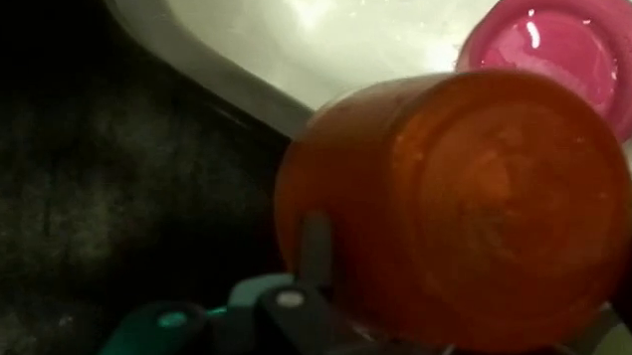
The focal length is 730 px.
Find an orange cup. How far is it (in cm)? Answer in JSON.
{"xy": [461, 167], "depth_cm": 13.6}
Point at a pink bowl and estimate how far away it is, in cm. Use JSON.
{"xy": [562, 30], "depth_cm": 50.1}
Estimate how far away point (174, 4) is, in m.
0.35
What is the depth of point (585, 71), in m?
0.50
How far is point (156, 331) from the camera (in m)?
0.11
